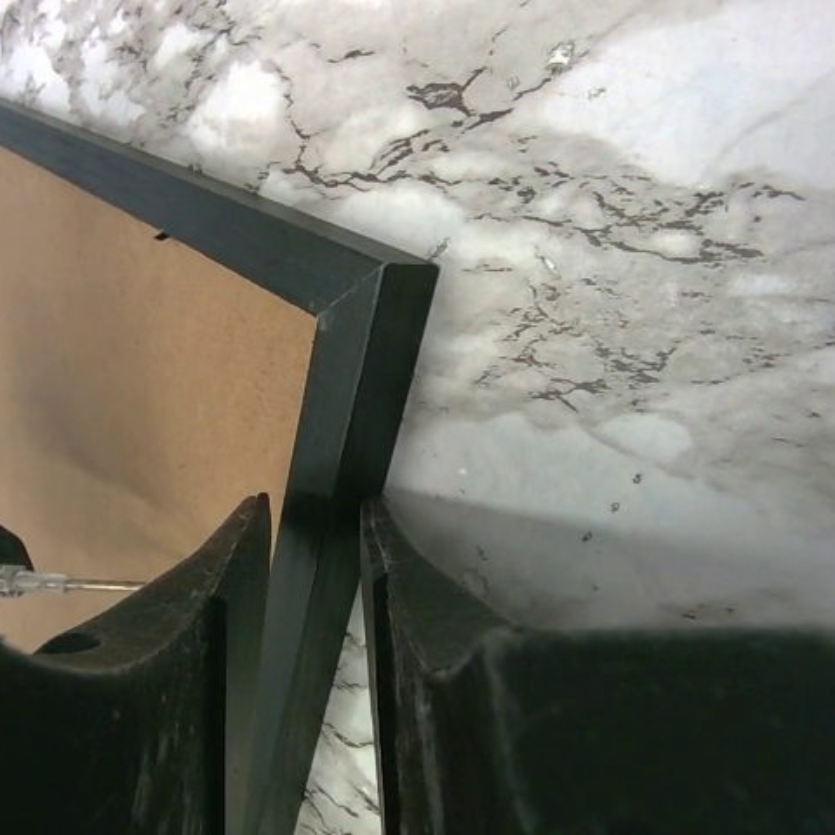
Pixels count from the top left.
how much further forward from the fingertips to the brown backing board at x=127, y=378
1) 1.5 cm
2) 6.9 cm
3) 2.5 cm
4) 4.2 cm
2) 6.9 cm
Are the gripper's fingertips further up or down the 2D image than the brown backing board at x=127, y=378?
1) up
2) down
2) down
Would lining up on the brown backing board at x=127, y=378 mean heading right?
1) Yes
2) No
2) No
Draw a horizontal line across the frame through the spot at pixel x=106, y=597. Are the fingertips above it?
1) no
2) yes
2) yes
